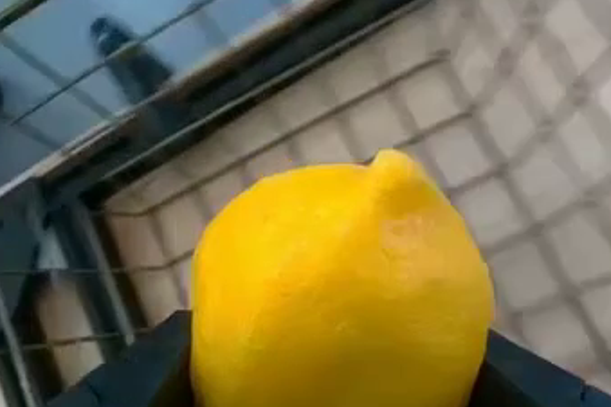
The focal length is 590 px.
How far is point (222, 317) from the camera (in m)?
0.079
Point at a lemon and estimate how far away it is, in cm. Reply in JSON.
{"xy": [337, 335], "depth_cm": 7.5}
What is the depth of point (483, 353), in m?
0.083
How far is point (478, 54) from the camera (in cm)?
24.9
